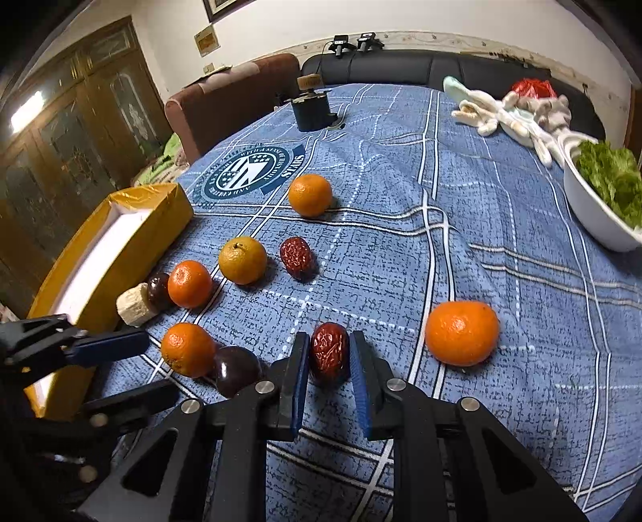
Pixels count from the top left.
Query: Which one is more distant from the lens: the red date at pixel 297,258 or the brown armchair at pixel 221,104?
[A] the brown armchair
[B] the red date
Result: [A]
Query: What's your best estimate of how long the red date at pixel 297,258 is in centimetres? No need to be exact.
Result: 3 cm.
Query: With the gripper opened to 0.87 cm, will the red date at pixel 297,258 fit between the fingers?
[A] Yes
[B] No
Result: [B]
